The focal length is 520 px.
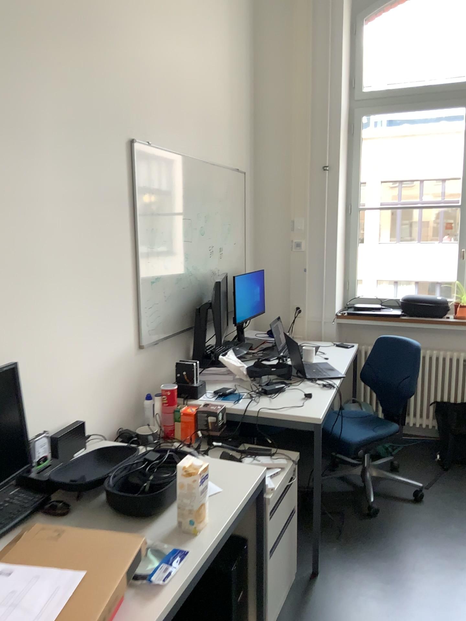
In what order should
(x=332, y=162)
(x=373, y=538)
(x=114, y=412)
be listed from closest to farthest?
(x=114, y=412), (x=373, y=538), (x=332, y=162)

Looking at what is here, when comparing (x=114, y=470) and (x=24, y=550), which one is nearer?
(x=24, y=550)

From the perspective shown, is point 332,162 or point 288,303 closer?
point 332,162

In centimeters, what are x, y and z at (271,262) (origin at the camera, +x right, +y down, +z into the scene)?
(31, -33, 408)

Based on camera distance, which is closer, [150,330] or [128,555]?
[128,555]

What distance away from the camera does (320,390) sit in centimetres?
273

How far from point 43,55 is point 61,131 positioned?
0.26 metres

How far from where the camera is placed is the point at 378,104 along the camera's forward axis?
12.9 feet

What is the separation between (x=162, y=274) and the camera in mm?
2771

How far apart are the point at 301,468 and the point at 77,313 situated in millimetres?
1213

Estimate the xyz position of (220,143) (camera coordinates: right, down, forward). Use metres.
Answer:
(-0.07, -1.08, 3.46)

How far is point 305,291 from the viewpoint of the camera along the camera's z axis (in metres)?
4.05

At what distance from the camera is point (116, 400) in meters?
2.47

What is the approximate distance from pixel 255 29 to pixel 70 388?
122 inches

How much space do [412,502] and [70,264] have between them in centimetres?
236

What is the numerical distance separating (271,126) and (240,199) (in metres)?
0.63

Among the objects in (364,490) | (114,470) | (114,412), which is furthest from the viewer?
(364,490)

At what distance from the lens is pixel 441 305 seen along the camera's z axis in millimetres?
3824

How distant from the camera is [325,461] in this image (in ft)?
10.5

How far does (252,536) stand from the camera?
1.98 meters

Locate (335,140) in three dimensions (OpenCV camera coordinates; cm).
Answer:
(77, -122, 388)

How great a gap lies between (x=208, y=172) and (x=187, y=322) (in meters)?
0.98

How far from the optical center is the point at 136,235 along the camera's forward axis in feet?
8.14
